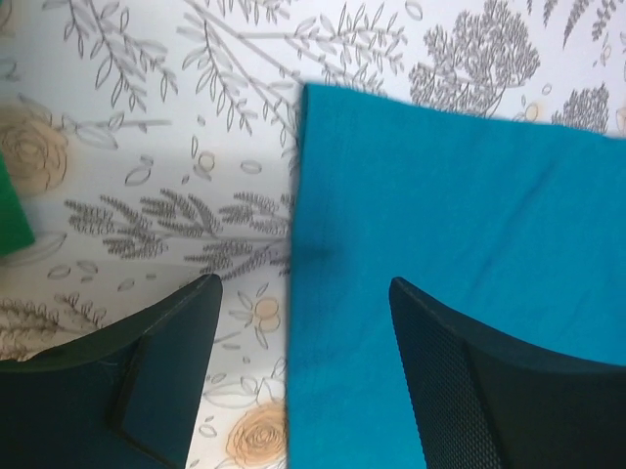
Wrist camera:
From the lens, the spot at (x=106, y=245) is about 0.131 m away.
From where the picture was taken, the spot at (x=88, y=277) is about 0.132 m away.
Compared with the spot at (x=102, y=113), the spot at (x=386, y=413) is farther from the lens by 0.100 m.
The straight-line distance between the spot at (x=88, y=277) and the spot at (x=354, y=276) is 0.108 m.
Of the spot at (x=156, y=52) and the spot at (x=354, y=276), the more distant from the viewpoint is the spot at (x=354, y=276).
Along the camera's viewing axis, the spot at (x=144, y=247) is 0.137 m out.
